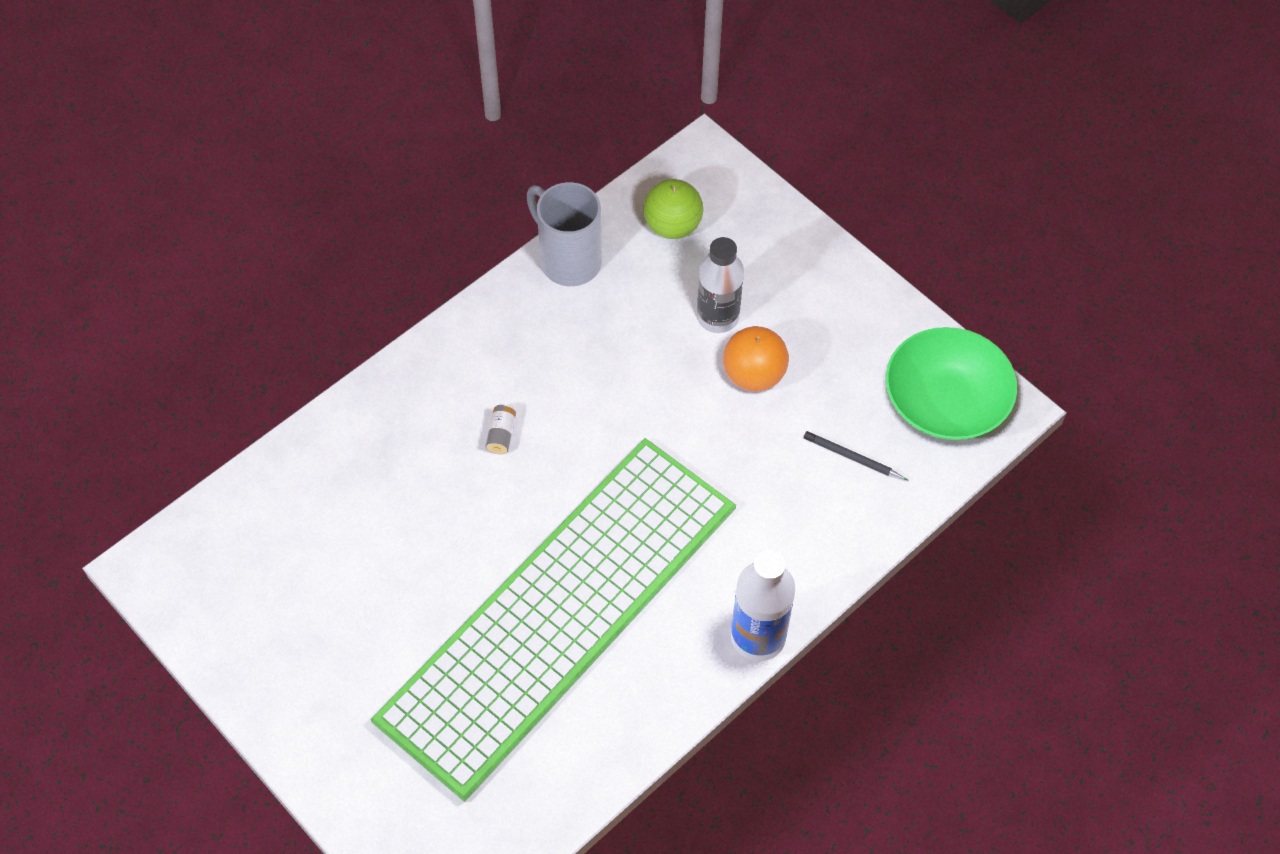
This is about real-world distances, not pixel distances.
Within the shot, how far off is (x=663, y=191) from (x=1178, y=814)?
1172 mm

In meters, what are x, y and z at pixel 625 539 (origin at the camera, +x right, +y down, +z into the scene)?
(-0.016, 0.121, 1.935)

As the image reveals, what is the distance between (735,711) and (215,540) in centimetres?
59.0

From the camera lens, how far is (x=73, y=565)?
271.1cm

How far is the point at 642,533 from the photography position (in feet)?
6.361

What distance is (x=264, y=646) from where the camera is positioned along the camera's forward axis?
1889mm

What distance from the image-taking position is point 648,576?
191.3 cm

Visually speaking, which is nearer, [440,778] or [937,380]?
[440,778]

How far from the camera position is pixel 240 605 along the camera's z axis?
6.273ft

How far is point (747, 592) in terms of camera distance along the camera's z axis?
5.833 ft

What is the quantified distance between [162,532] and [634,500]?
20.18 inches

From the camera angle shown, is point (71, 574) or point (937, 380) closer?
point (937, 380)

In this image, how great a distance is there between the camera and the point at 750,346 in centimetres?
199.9

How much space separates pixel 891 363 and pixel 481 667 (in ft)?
1.874

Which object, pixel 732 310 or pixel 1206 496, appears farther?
pixel 1206 496

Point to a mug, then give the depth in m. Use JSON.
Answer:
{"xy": [573, 248], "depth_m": 2.054}

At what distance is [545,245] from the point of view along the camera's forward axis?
2.070 meters

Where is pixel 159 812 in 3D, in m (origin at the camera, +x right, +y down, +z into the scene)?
(-0.672, 0.539, 2.521)

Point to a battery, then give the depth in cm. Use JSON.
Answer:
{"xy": [500, 429], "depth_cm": 199.2}
